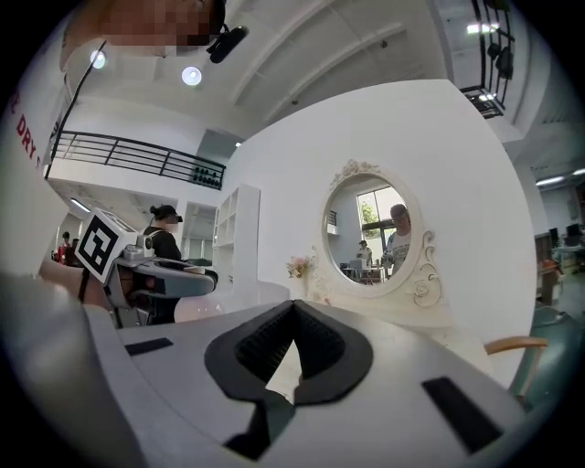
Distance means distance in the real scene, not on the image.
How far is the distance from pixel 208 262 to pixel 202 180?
2303 mm

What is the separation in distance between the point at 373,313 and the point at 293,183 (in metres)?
1.040

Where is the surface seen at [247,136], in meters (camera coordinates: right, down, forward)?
(-1.596, -3.289, 4.050)

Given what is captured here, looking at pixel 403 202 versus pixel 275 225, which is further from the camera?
pixel 275 225

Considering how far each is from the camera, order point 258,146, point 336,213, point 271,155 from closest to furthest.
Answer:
point 336,213 < point 271,155 < point 258,146

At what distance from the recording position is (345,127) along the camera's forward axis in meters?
0.790

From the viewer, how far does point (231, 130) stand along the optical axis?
3.712 meters

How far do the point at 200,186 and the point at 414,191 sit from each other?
12.860 feet

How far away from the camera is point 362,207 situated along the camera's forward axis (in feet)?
2.259

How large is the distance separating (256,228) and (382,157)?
126.9 cm

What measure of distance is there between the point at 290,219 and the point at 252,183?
3.396 ft

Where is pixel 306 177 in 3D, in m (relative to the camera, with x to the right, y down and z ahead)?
(0.097, -0.416, 1.003)

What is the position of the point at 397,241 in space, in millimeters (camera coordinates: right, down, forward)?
(465, 41, 538)

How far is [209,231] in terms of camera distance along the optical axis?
3.941m

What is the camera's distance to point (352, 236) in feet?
2.344

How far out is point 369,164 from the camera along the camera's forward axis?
0.633 m

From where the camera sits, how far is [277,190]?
1.282 m

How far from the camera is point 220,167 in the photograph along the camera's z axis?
3497 mm

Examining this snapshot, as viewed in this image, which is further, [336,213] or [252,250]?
[252,250]

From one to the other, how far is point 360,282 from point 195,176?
4077mm

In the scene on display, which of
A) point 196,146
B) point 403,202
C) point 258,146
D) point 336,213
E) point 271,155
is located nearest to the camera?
point 403,202

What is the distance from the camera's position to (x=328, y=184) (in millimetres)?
844

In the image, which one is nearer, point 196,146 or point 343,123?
point 343,123
